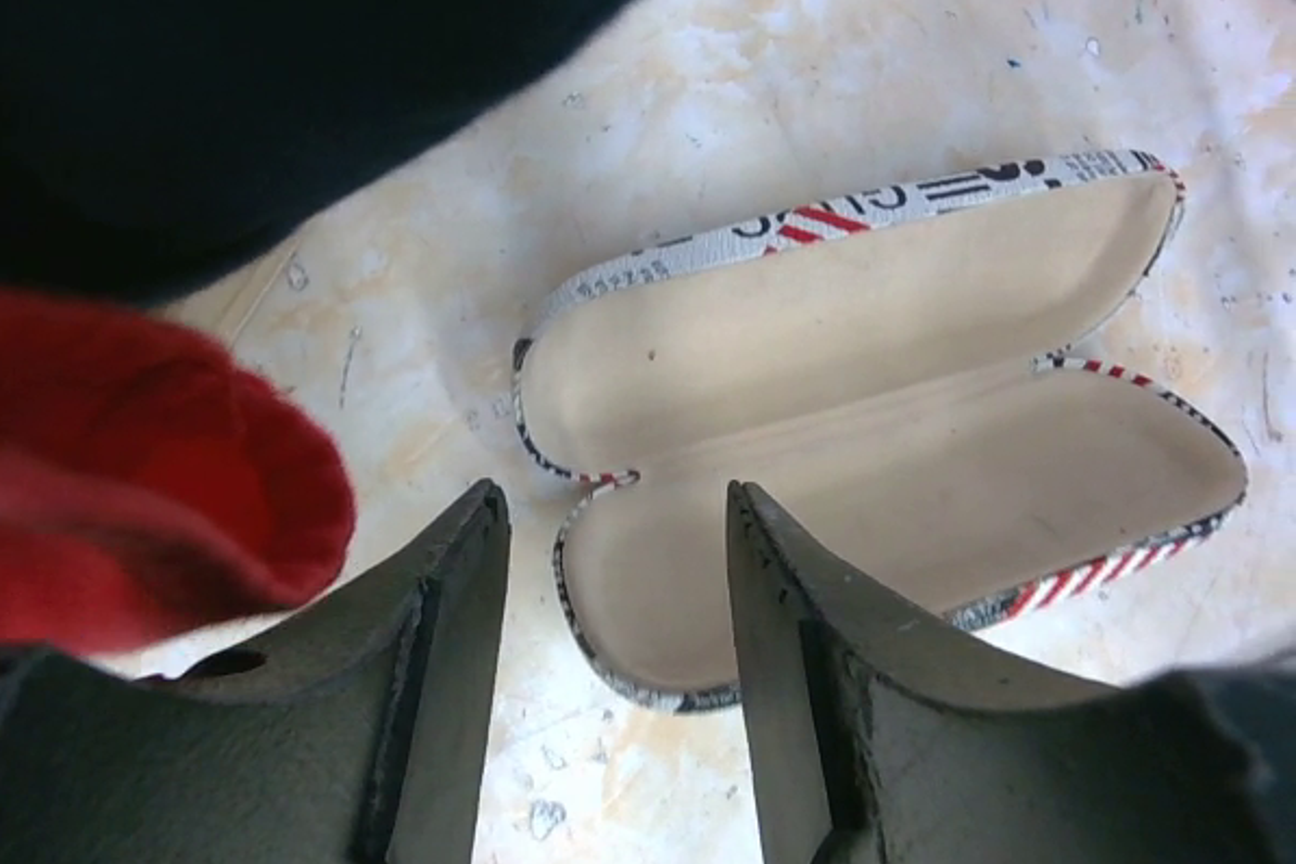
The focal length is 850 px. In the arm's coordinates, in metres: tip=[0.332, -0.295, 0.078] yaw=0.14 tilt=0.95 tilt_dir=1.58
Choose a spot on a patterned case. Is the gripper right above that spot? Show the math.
Patterned case: pixel (897, 205)
Where the gripper would land: (580, 490)
Error right in the image: about 0.059 m
Error up in the image: about 0.059 m
Image right, in the arm's axes = (cos(yaw), sin(yaw)) = (cos(0.14), sin(0.14)) = (0.990, 0.140)
Image up, in the arm's axes = (-sin(yaw), cos(yaw)) = (-0.140, 0.990)
Move = error right * image right + error up * image up = 0.059 * (0.990, 0.140) + 0.059 * (-0.140, 0.990) = (0.050, 0.067) m
Goal = tip + move = (0.332, -0.295) + (0.050, 0.067) = (0.382, -0.228) m
Distance to move = sqrt(0.050^2 + 0.067^2) = 0.084 m
Lined up (within 0.02 m)? 0.084 >= 0.02, so no
